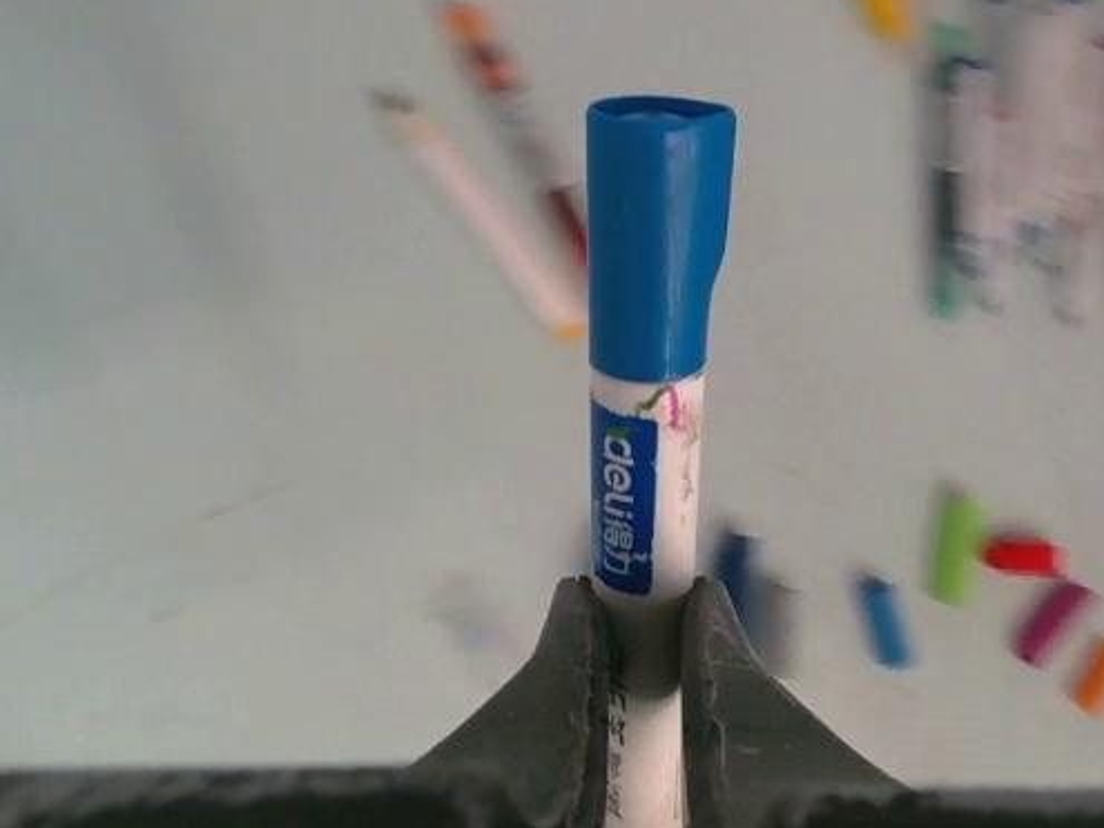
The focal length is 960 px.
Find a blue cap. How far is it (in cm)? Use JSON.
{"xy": [656, 135], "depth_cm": 10.1}
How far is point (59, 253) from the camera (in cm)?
24.2
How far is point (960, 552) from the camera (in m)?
0.365
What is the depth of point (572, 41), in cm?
30.9
